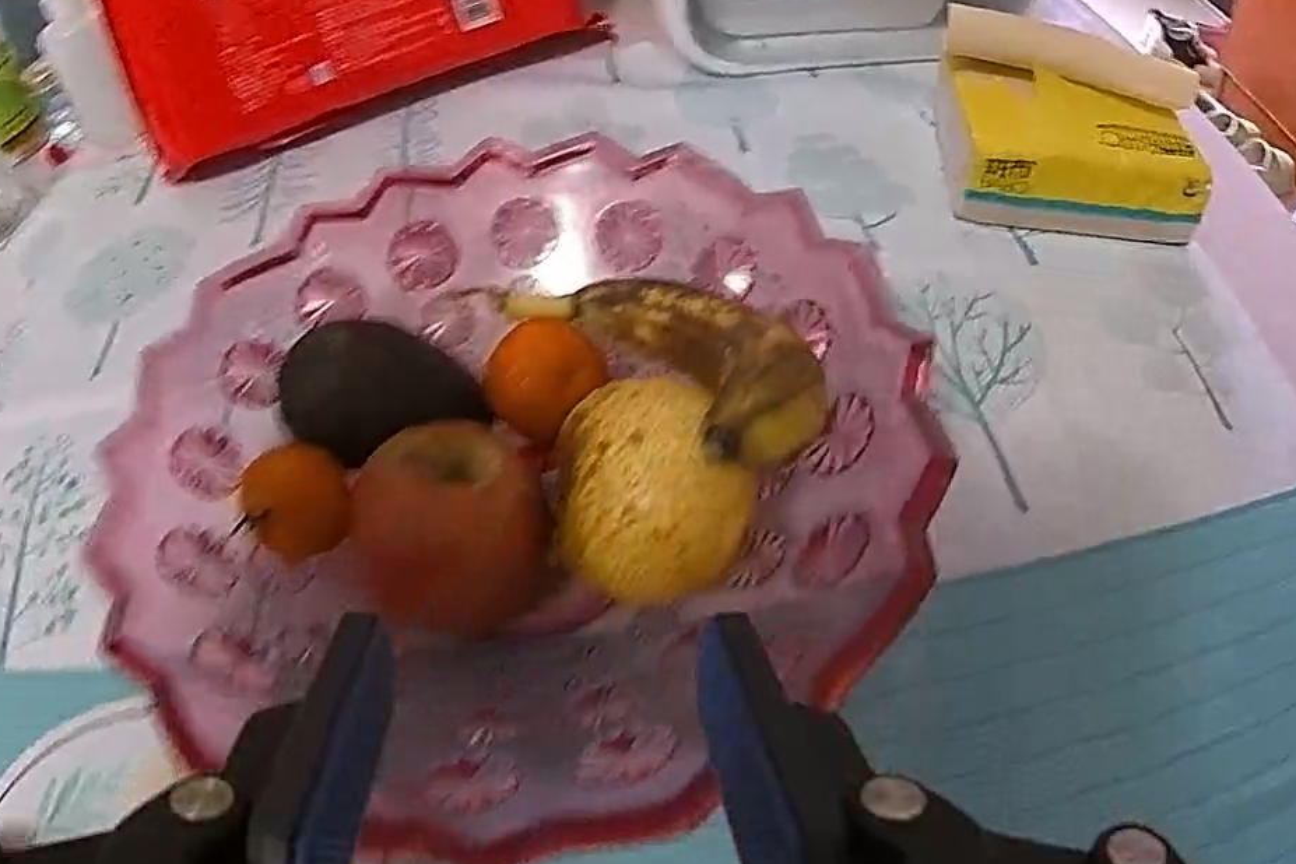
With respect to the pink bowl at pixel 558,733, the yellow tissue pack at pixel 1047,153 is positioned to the right in the frame.
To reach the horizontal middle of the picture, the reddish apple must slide right.
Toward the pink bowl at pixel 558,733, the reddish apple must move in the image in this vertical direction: down.
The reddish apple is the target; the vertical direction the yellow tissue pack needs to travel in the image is down.
